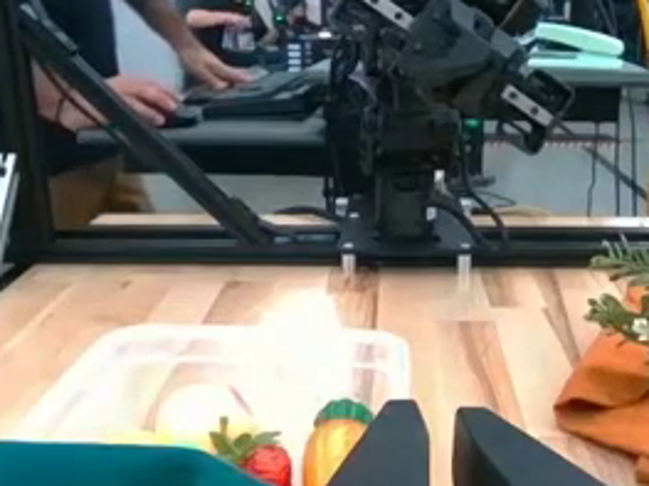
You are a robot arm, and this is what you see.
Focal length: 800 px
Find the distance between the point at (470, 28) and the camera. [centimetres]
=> approximately 56.7 cm
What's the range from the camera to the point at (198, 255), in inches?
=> approximately 30.7 in
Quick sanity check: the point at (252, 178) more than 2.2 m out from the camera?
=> no
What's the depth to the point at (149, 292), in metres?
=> approximately 0.705 m
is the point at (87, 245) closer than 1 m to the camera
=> yes
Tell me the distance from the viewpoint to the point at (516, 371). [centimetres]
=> approximately 54.6 cm
